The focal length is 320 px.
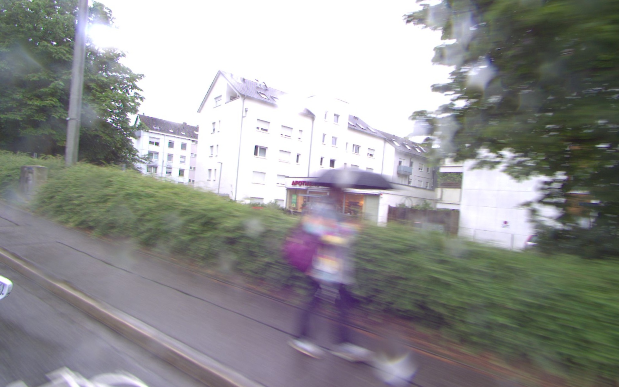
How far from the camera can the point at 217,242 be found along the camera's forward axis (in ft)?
16.8

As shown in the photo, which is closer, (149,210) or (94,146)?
(149,210)

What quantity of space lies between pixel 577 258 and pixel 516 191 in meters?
16.9

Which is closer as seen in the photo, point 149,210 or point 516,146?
point 516,146

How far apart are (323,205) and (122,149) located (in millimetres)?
24813

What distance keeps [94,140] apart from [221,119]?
1686 centimetres

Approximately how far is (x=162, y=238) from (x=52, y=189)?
4.84 m

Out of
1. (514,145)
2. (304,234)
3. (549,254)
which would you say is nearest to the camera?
(304,234)

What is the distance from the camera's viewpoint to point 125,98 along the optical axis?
20795mm

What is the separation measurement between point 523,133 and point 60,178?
10672 mm

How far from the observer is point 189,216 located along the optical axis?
5.41m

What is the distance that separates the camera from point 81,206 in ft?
24.2

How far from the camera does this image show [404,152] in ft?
164

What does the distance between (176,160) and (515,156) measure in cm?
6976

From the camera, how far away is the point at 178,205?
5.66m

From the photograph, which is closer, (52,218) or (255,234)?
(255,234)

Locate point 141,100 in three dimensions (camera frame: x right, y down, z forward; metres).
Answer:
(-13.49, -7.76, 25.34)

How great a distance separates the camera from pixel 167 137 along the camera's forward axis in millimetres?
66848

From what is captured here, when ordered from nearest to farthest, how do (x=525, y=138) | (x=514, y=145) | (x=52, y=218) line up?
1. (x=525, y=138)
2. (x=514, y=145)
3. (x=52, y=218)

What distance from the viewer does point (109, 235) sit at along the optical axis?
21.0ft

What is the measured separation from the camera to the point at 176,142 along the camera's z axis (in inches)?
2679

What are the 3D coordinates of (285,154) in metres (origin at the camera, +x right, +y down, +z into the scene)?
(-3.05, -5.56, 38.85)

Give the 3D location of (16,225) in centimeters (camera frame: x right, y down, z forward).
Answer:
(-617, 47, 666)
